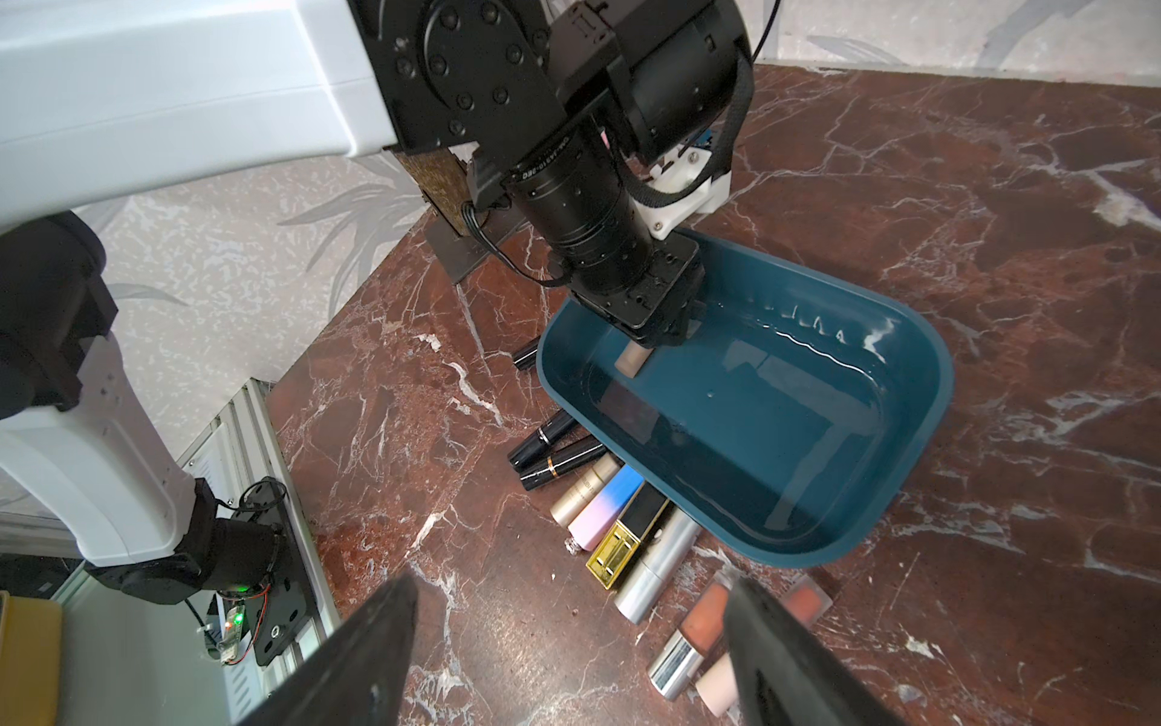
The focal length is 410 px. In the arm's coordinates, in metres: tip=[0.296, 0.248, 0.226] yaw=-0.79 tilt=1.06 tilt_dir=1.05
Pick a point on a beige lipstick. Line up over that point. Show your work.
Beige lipstick: pixel (634, 362)
Where the gripper would land: (706, 615)
Offset right in the picture ~ -0.032 m
Offset up in the picture ~ 0.178 m
Picture right, in the arm's axes = (cos(yaw), sin(yaw)) = (cos(-0.79), sin(-0.79)) = (0.704, -0.710)
Picture up, in the arm's axes = (-sin(yaw), cos(yaw)) = (0.710, 0.704)
Move = offset right * picture right + offset up * picture up = -0.032 * (0.704, -0.710) + 0.178 * (0.710, 0.704) = (0.104, 0.148) m
Target = tip + move = (0.296, 0.248) + (0.104, 0.148) = (0.400, 0.396) m
Length of the move = sqrt(0.104**2 + 0.148**2) = 0.181 m
Lined up to begin with (within 0.02 m)? 0.181 >= 0.02, so no
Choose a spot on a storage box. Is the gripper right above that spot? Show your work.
Storage box: pixel (930, 390)
Where the gripper would land: (706, 615)
Offset right in the picture ~ 0.140 m
Offset up in the picture ~ 0.098 m
Picture right, in the arm's axes = (cos(yaw), sin(yaw)) = (cos(-0.79), sin(-0.79)) = (0.704, -0.710)
Picture up, in the arm's axes = (-sin(yaw), cos(yaw)) = (0.710, 0.704)
Move = offset right * picture right + offset up * picture up = 0.140 * (0.704, -0.710) + 0.098 * (0.710, 0.704) = (0.168, -0.030) m
Target = tip + move = (0.296, 0.248) + (0.168, -0.030) = (0.464, 0.218) m
Length of the move = sqrt(0.168**2 + (-0.030)**2) = 0.171 m
Lined up (within 0.02 m)? 0.171 >= 0.02, so no
